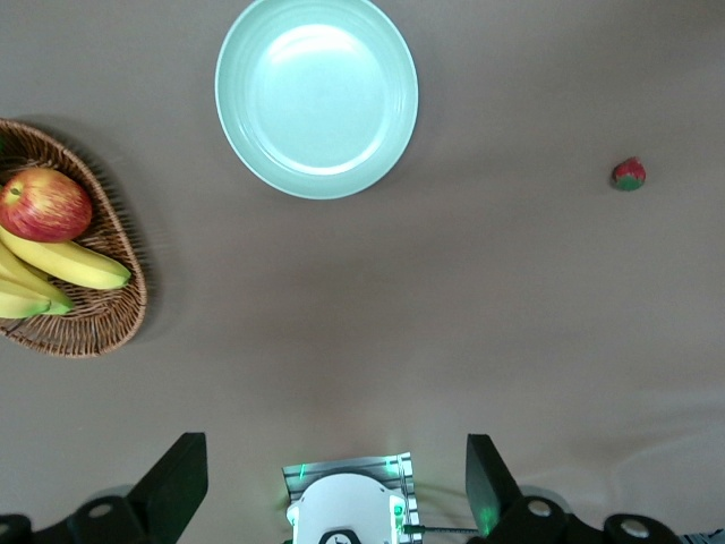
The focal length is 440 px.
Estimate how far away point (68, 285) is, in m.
0.52
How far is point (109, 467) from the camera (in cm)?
65.4
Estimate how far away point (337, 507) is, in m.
0.62
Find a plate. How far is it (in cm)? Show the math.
Location: (318, 82)
Edge pixels: (216, 99), (417, 99)
Size in the image = 417 - 216 = 201 px
Physical size ≈ 19.7 cm
Depth = focal length * physical size / size in the image = 440 * 19.7 / 201 = 43.1 cm
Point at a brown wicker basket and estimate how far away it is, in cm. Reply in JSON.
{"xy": [104, 320], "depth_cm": 53.4}
